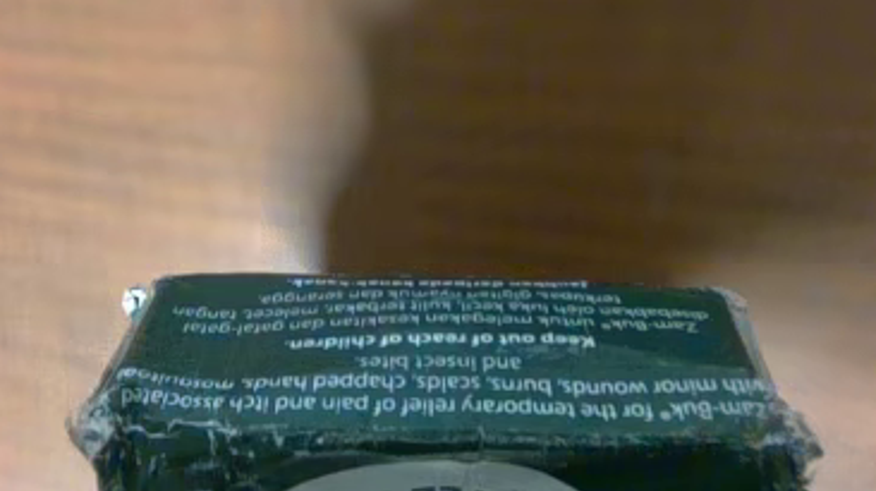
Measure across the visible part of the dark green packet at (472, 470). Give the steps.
Real span ≈ 6.0 cm
Edges: (96, 470), (805, 470)
Span in the image = 805 - 96 = 709 px
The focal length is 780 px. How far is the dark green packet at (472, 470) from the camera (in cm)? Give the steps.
Depth = focal length * real span / span in the image = 780 * 6.0 / 709 = 6.6 cm
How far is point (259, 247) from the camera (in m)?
0.133
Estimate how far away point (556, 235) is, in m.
0.122
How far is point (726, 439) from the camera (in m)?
0.064
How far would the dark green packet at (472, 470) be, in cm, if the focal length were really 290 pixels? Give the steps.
Depth = focal length * real span / span in the image = 290 * 6.0 / 709 = 2.5 cm
